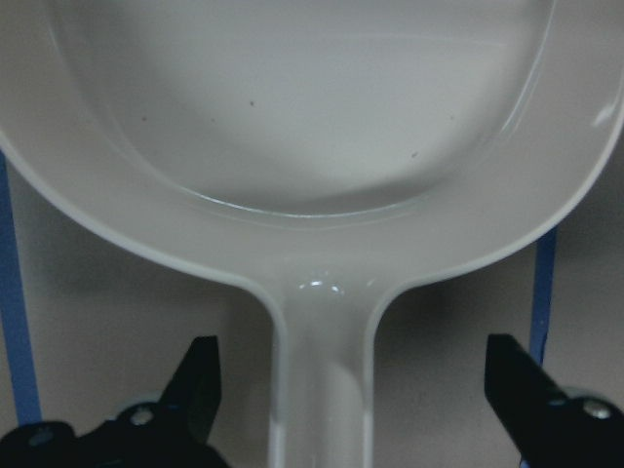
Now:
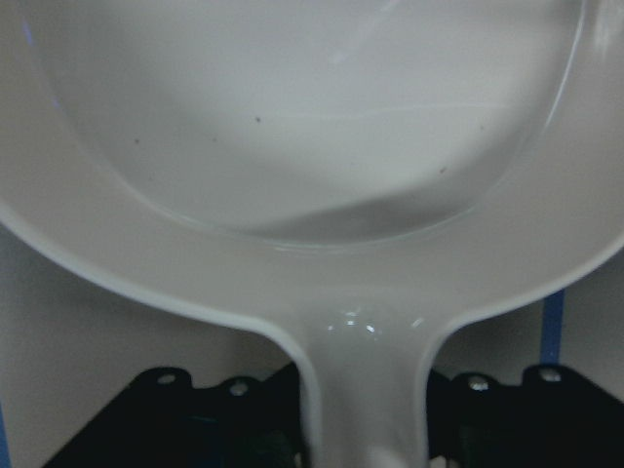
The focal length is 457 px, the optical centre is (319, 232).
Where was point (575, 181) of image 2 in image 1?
[561, 155]
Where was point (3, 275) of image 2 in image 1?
[34, 242]
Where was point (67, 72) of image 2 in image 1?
[95, 54]
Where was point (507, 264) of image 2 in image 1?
[497, 229]
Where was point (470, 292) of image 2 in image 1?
[463, 253]
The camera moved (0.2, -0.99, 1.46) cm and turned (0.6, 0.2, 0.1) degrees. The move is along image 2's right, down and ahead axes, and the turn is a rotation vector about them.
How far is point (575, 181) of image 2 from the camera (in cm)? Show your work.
Match in image 1: (561, 155)
Lens distortion: small
With the camera's turn undone = (561, 155) rotated by (-0.6, -0.2, -0.1) degrees = (558, 160)
Shift in y = 160 - 181 = -21 px
Pixels from centre = 160 - 232 = -72 px
Depth = (focal length × move down - pixels from centre × move ahead) / shift = (457 × (-0.99) - (-72) × 1.46) / (-21) = (-452.43 - (-105.12)) / (-21) = -347.31 / (-21) = 16.5 cm
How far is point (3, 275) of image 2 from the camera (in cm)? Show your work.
Match in image 1: (34, 242)
Lens distortion: small
With the camera's turn undone = (34, 242) rotated by (-0.6, -0.2, -0.1) degrees = (32, 247)
Shift in x = 32 - 3 = 29 px
Pixels from centre = 32 - 319 = -287 px
Depth = (focal length × move right - pixels from centre × move ahead) / shift = (457 × 0.2 - (-287) × 1.46) / 29 = (91.4 - (-419.02)) / 29 = 510.42 / 29 = 17.6 cm
